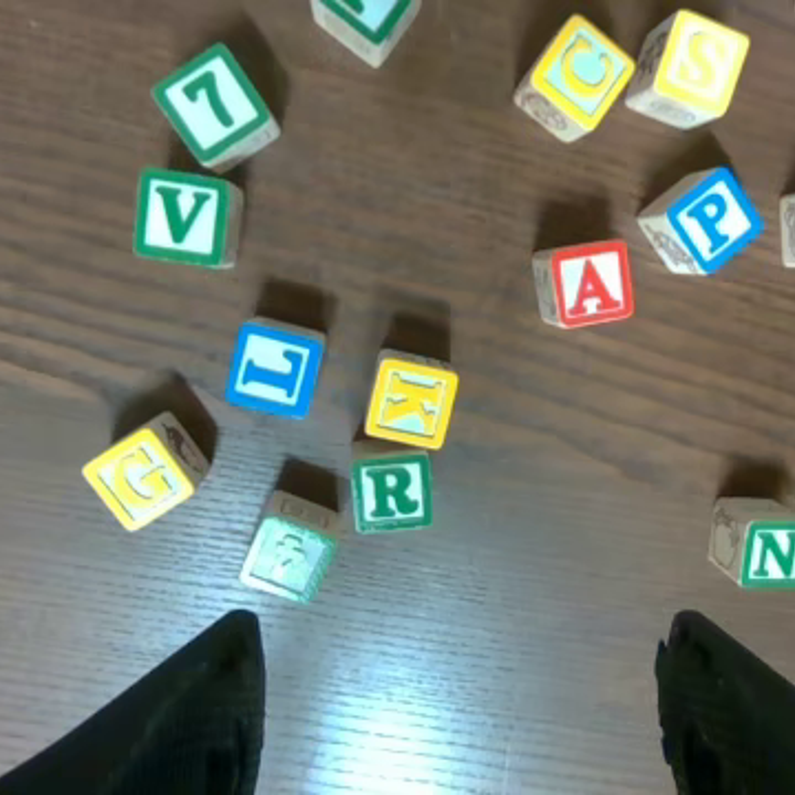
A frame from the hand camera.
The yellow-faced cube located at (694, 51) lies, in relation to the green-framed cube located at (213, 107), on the right side of it in the image.
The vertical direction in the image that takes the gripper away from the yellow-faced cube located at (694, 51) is down.
